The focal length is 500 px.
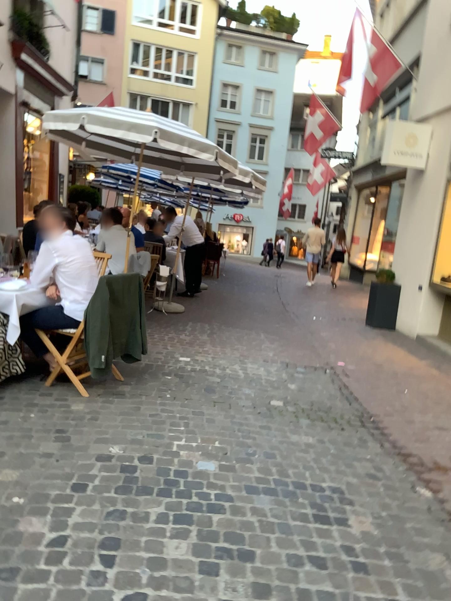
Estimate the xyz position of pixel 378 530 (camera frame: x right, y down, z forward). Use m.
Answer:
(0.74, 1.14, 2.42)

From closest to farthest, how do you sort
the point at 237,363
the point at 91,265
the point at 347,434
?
the point at 347,434, the point at 91,265, the point at 237,363

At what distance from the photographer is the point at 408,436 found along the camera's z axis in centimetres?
364

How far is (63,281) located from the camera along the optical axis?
12.2 feet

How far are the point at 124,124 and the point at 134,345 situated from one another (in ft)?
6.13

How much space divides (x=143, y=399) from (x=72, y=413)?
543mm

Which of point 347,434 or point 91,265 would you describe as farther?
point 91,265

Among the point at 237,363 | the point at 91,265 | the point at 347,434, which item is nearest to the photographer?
the point at 347,434

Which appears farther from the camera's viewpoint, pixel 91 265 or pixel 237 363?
pixel 237 363

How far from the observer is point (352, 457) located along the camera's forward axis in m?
3.18

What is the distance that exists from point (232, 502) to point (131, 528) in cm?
54

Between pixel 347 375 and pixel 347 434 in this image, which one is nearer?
pixel 347 434

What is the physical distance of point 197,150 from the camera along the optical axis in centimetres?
451

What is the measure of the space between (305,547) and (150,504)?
723mm

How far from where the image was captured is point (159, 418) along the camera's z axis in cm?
333

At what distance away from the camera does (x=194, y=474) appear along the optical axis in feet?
8.73

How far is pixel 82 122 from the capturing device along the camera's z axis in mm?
4359

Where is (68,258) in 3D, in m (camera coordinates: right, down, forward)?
(-1.16, -0.26, 3.73)

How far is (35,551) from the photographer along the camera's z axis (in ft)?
6.41

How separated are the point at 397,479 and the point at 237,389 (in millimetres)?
1494

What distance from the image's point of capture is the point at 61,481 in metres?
2.44

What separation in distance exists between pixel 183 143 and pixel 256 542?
3326mm

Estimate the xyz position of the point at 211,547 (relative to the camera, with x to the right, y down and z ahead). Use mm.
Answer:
(-55, 1057, 2096)
